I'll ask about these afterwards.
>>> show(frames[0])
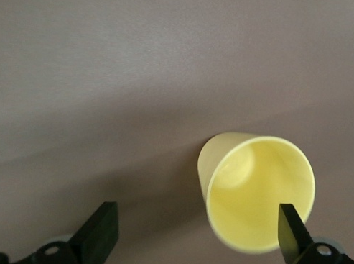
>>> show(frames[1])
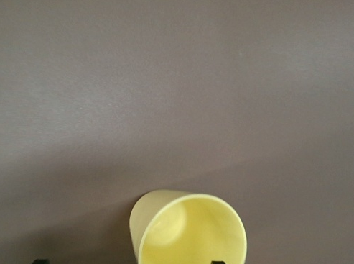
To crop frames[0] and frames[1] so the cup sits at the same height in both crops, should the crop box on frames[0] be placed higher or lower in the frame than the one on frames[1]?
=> higher
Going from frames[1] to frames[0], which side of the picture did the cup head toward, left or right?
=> right
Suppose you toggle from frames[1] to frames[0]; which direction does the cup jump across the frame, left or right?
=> right
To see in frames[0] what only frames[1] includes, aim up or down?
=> up
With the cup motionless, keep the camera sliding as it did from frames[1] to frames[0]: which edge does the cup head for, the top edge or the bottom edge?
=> the top edge
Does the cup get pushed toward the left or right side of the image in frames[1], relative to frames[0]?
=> left
